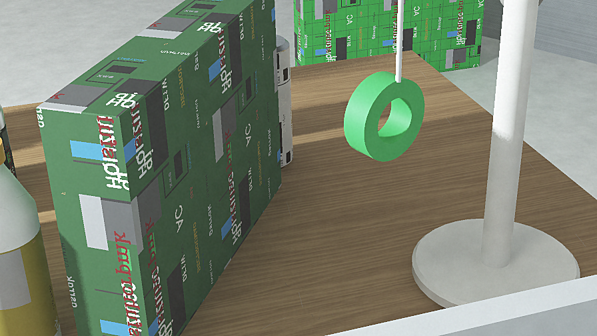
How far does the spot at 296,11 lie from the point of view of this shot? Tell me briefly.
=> I'd say 2663 mm.
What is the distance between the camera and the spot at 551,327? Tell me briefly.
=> 487 mm, roughly.
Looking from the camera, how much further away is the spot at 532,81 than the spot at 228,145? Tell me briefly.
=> Depth difference is 2041 mm.
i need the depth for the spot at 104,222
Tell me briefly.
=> Approximately 571 mm.
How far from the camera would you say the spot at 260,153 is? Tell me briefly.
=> Somewhere near 791 mm.
